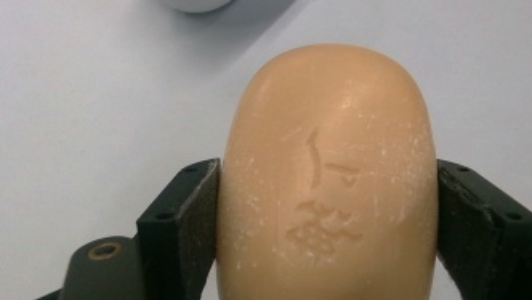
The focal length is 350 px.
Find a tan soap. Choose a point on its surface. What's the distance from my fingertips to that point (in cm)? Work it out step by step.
Where the fingertips would meet: pixel (316, 177), depth: about 10.8 cm
Tan soap: pixel (327, 190), depth: about 7.7 cm
Forward = object depth - fingertip depth = 7.7 - 10.8 = -3.1 cm
Right of the fingertips: about 0.1 cm
Down from the fingertips: about 0.4 cm
Total distance = sqrt(forward^2 + right^2 + down^2) = sqrt((-3.1)^2 + 0.1^2 + 0.4^2) = 3.1 cm
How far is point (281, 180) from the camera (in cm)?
8.0
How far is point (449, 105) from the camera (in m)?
0.213
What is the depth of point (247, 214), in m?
0.082
